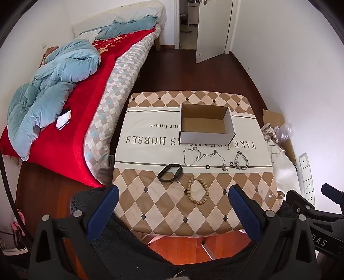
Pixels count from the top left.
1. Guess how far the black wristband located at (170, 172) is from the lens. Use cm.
The depth is 40.3 centimeters.
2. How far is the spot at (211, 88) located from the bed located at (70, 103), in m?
Approximately 1.274 meters.
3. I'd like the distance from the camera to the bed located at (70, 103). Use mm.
Roughly 534 millimeters.
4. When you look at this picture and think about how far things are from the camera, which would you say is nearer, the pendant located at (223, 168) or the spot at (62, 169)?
Should be the pendant located at (223, 168).
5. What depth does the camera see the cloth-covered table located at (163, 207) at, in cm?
Somewhere near 34.9 centimeters.
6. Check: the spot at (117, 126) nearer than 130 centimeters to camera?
yes
